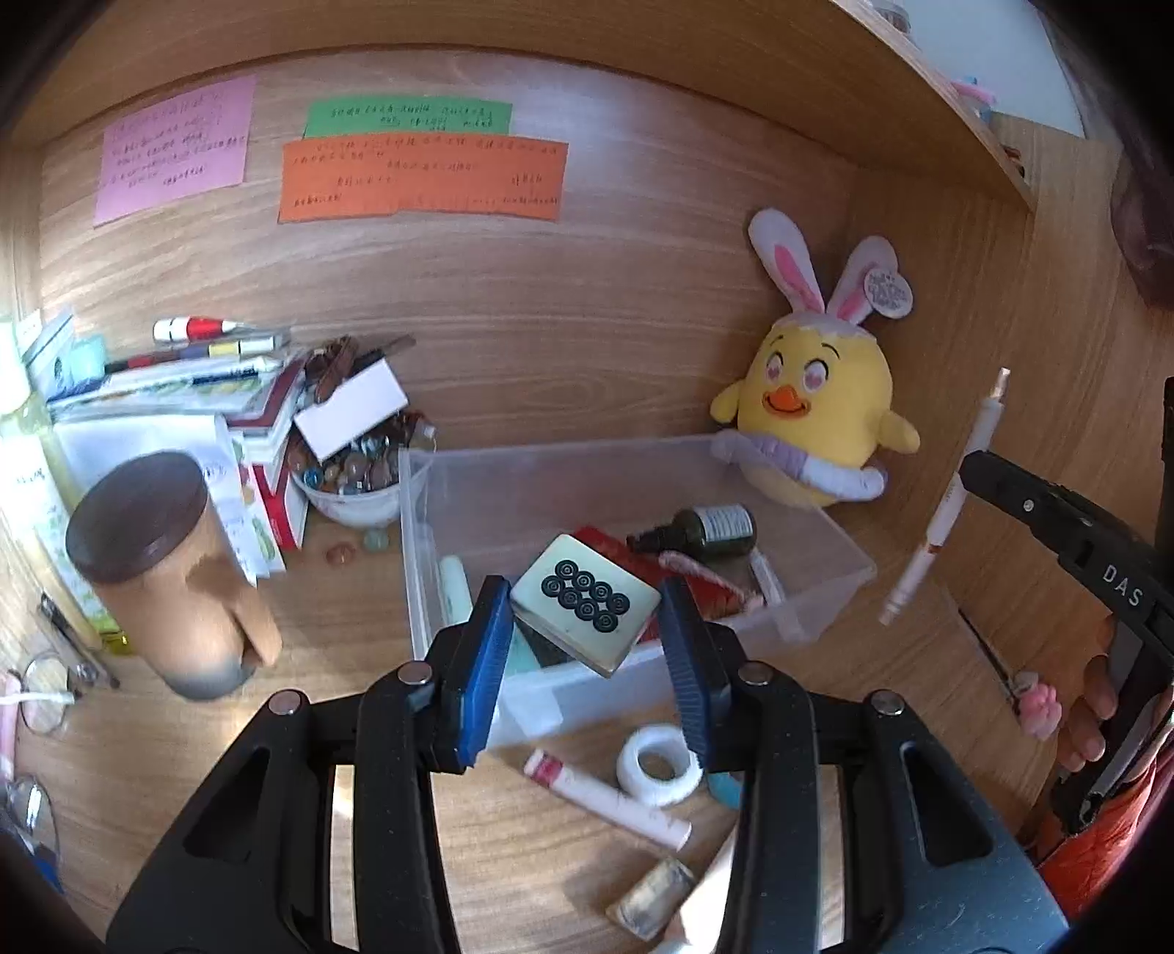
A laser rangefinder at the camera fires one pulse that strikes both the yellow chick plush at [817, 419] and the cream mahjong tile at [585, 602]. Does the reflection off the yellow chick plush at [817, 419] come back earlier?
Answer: no
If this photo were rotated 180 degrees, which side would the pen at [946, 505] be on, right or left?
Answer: left
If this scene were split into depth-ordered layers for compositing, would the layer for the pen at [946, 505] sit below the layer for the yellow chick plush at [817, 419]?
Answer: no
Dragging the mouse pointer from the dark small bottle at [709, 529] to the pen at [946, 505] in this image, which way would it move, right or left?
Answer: right
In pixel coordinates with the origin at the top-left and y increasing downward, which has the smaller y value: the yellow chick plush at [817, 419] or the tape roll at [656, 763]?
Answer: the yellow chick plush
